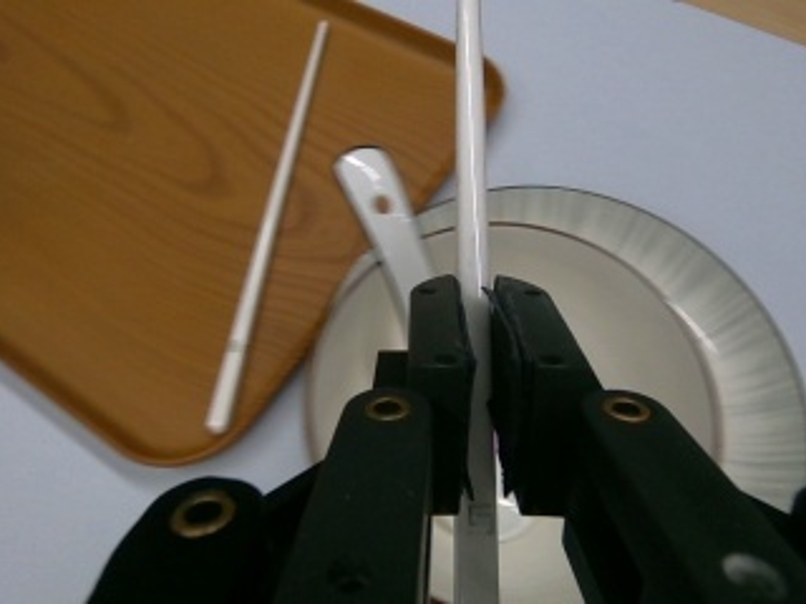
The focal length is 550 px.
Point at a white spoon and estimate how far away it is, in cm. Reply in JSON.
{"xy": [386, 227], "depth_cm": 16.8}
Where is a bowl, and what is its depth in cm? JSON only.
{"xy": [701, 366], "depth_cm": 15.7}
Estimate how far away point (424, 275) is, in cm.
17.2
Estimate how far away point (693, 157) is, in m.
0.289
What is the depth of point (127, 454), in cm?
20.2
